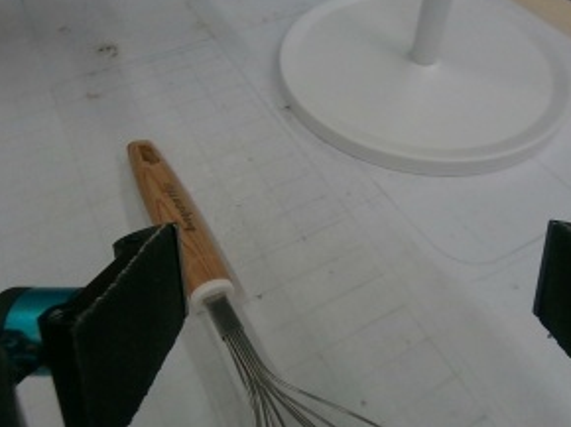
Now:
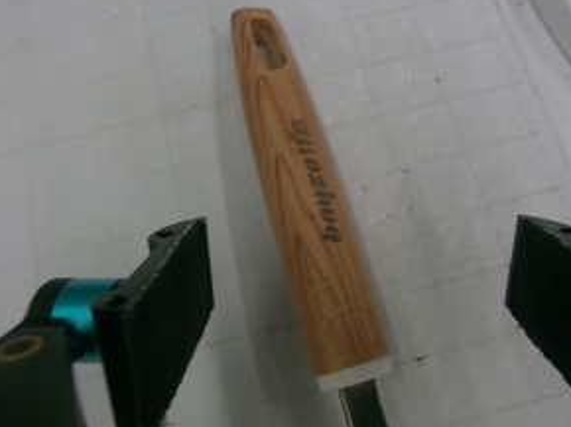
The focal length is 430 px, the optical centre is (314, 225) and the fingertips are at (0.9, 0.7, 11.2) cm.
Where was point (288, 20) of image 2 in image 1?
[162, 146]
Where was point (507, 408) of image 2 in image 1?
[314, 309]
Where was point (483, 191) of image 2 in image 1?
[283, 206]
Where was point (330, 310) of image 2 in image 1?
[192, 260]
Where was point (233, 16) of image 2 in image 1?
[128, 147]
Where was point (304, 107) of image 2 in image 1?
[172, 179]
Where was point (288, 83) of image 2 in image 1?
[161, 169]
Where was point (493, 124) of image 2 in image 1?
[284, 174]
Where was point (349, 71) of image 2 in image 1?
[200, 164]
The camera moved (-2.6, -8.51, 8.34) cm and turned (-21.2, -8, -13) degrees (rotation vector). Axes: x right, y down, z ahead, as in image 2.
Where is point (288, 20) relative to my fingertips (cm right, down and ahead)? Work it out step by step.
Match in image 1: (162, 146)
Lens distortion: small
Without the rotation = (162, 146) rotated by (21.2, 8, 13) degrees = (251, -63)
Disparity in y = -63 - 20 = -83 px
Pixels from centre = -63 - 225 = -288 px
Depth = (focal length · move down - pixels from centre · move ahead) / disparity = (430 · (-8.51) - (-288) · 8.34) / (-83) = (-3659.3 - (-2401.92)) / (-83) = -1257.38 / (-83) = 15.1 cm
Right of the camera = (x - centre x) · depth / focal length = (288 - 314) · 15.1 / 430 = -0.9 cm
Down from the camera = (y - centre y) · depth / focal length = (20 - 225) · 15.1 / 430 = -7.2 cm
From the fingertips = (right, down, depth) - fingertips = (-0.9, -7.2, 15.1) - (0.9, 0.7, 11.2) = (-1.8, -7.9, 3.9) cm
Is that point where the fingertips would close? no
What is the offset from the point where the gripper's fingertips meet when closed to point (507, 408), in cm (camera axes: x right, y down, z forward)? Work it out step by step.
Match in image 1: (314, 309)
Lens distortion: small
Without the rotation = (314, 309) rotated by (21.2, 8, 13) degrees = (374, 154)
Disparity in y = 154 - 408 = -254 px
Pixels from centre = 154 - 225 = -71 px
Depth = (focal length · move down - pixels from centre · move ahead) / disparity = (430 · (-8.51) - (-71) · 8.34) / (-254) = (-3659.3 - (-592.14)) / (-254) = -3067.16 / (-254) = 12.1 cm
Right of the camera = (x - centre x) · depth / focal length = (507 - 314) · 12.1 / 430 = 5.4 cm
Down from the camera = (y - centre y) · depth / focal length = (408 - 225) · 12.1 / 430 = 5.1 cm
From the fingertips = (right, down, depth) - fingertips = (5.4, 5.1, 12.1) - (0.9, 0.7, 11.2) = (4.5, 4.4, 0.9) cm
Is that point where the fingertips would close? no
